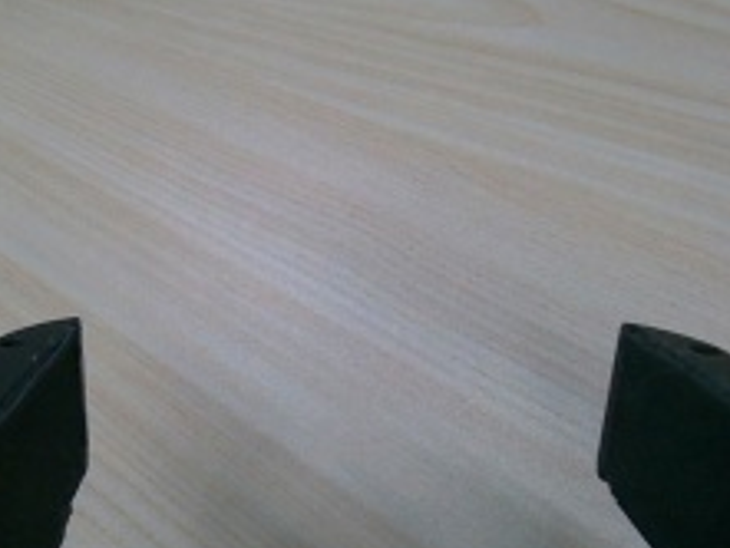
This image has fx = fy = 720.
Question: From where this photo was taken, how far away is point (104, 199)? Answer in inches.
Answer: 7.0

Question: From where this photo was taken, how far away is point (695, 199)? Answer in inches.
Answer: 6.3

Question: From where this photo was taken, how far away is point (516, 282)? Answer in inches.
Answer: 6.0

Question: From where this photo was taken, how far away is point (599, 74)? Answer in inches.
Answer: 7.2

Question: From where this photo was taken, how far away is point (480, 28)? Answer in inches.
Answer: 7.8

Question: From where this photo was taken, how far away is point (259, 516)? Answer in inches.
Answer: 5.0

